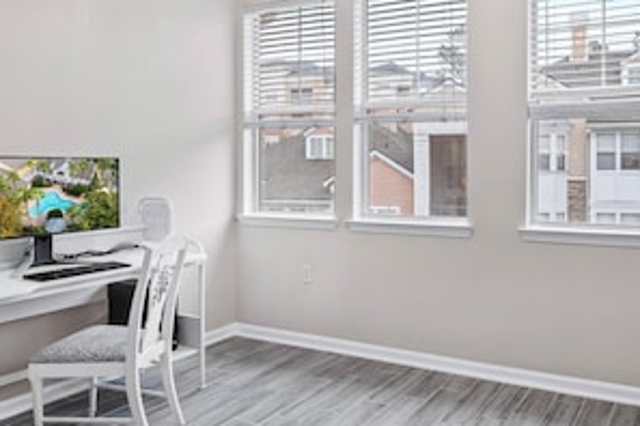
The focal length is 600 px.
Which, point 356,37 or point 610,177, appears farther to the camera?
point 356,37

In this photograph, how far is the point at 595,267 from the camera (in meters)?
2.95

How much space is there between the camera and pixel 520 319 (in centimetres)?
325

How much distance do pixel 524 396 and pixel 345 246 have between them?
1451mm

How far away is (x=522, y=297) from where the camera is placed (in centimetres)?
323

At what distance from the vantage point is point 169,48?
4023 mm

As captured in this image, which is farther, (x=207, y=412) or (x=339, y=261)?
(x=339, y=261)

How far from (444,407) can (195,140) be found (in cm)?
236

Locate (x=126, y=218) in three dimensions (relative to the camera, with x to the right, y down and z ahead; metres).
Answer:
(-1.09, 0.01, 3.86)

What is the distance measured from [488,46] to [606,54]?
0.67 meters

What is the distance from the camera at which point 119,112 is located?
3.79 metres

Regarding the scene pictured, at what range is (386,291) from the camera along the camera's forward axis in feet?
12.4

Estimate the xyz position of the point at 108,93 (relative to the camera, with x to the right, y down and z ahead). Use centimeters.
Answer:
(-117, -71, 373)

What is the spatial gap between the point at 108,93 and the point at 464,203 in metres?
2.16

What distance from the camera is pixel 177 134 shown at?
412 centimetres

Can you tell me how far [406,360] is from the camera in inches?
147

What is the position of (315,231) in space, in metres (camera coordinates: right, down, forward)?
(0.01, 0.11, 4.12)

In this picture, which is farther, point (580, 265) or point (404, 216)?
point (404, 216)

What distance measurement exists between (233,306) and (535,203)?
7.67 feet

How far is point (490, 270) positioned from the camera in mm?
3346

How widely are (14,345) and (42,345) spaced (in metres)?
0.14
